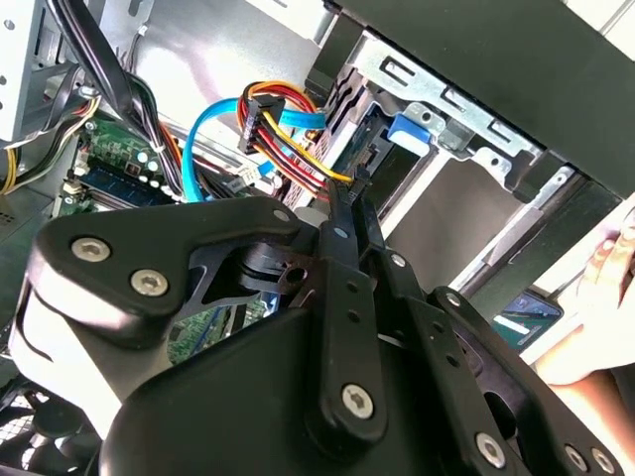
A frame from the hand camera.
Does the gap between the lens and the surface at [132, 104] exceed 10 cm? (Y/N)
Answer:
Y.
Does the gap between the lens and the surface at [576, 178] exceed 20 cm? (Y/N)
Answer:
N.
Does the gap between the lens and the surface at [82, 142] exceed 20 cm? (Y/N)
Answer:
Y.
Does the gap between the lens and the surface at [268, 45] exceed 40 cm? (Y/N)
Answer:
N.
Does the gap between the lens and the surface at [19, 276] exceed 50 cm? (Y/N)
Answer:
N.
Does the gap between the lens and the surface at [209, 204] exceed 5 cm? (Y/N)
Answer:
Y.
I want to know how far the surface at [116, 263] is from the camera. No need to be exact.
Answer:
7 cm.
